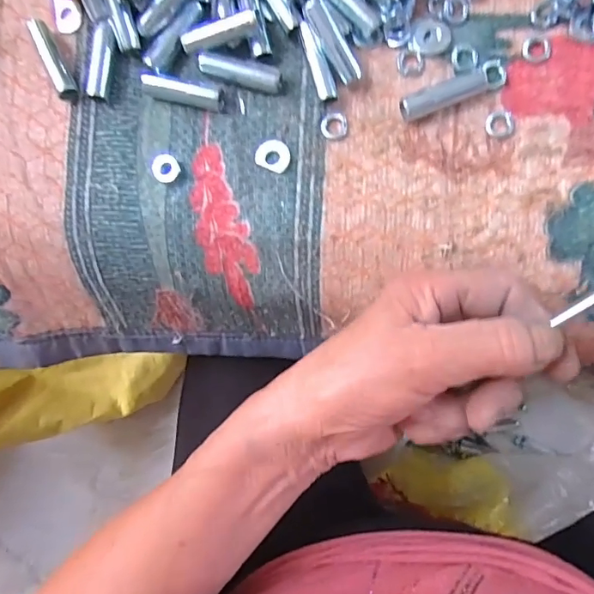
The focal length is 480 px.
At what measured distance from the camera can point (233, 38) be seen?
0.835 ft

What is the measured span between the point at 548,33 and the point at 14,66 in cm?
28.3

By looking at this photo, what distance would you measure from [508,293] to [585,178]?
8.1 centimetres

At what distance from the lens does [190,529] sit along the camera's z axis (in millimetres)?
227

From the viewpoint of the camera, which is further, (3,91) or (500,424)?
(500,424)

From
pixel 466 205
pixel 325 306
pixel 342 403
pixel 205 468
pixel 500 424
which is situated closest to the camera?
pixel 342 403

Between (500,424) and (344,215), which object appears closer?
(344,215)

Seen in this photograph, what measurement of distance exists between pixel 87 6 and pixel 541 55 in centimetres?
23.5

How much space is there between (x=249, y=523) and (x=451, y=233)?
17.8 centimetres

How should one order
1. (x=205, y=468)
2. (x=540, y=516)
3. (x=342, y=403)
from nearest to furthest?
(x=342, y=403) → (x=205, y=468) → (x=540, y=516)

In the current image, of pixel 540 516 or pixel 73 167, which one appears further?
pixel 540 516

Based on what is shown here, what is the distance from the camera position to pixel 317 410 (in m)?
0.204

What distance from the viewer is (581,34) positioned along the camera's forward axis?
24.5 centimetres

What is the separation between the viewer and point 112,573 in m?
0.233

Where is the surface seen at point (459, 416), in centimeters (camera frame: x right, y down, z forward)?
(7.3, 5.3, 21.6)

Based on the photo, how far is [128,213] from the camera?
26.1 centimetres

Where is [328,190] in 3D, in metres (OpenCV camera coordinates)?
(0.016, -0.056, 0.252)

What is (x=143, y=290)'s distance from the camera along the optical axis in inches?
11.20

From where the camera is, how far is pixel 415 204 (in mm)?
247

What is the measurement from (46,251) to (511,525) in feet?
1.667

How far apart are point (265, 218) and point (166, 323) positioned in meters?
0.102

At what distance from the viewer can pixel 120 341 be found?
0.323 meters

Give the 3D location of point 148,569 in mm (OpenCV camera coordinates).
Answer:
(-70, 129, 229)
